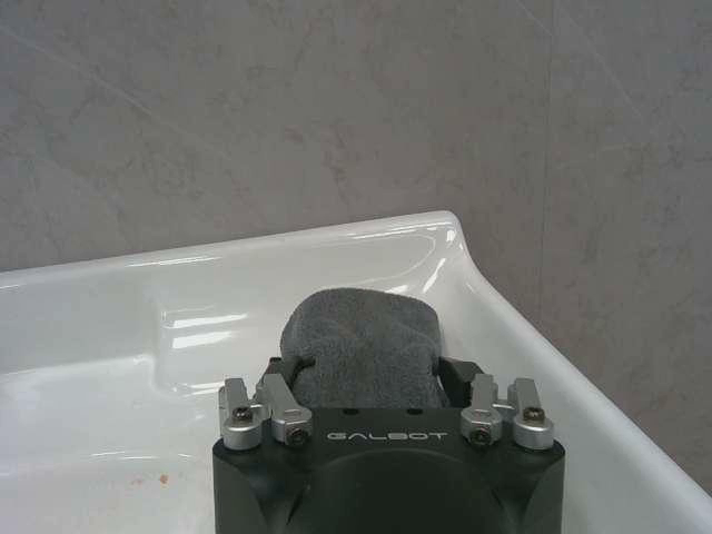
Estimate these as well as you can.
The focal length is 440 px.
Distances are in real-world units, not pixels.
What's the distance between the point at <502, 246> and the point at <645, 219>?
approx. 4.9 inches
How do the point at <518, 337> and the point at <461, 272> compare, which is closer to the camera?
the point at <518, 337>
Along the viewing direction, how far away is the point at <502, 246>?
approx. 13.7 inches
